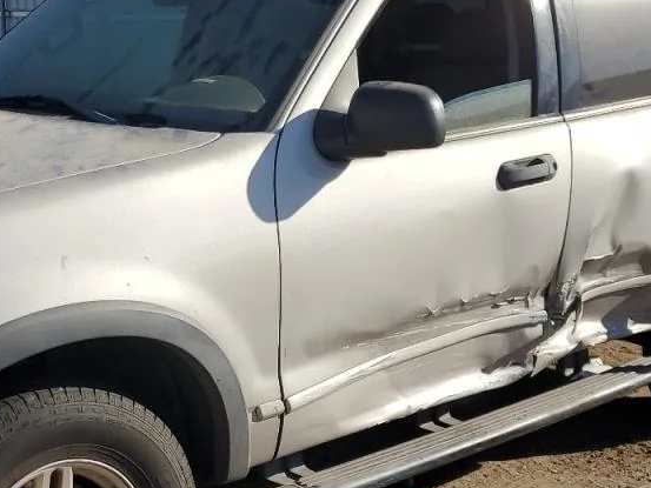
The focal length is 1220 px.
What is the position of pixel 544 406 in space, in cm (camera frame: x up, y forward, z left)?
(-57, 434, -76)

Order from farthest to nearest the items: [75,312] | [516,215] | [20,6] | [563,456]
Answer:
1. [20,6]
2. [563,456]
3. [516,215]
4. [75,312]

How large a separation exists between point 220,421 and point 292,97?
93 cm

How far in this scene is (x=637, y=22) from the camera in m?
4.69

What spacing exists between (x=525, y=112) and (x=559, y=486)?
1.49 meters

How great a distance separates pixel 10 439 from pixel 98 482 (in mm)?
340

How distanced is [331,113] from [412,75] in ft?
2.21

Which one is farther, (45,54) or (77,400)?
(45,54)

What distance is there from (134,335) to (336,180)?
808mm

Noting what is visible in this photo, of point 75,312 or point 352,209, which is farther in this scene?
point 352,209

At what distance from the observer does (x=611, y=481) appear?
4819mm

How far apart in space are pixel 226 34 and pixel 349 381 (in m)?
1.13

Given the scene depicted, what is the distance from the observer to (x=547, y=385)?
5267 mm

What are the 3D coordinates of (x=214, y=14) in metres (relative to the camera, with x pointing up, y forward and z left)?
(0.72, 3.88, 0.35)

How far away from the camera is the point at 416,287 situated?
3736 mm

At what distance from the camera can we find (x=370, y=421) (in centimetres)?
370

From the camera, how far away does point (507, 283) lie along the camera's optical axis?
4.09 metres

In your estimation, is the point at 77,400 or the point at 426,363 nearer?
the point at 77,400

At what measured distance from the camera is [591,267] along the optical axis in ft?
14.6

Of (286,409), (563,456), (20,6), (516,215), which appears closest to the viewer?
(286,409)

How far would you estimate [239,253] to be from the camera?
323cm

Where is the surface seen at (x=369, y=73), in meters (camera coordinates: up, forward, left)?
(0.51, 3.78, -0.13)

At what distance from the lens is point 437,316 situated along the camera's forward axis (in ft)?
12.6
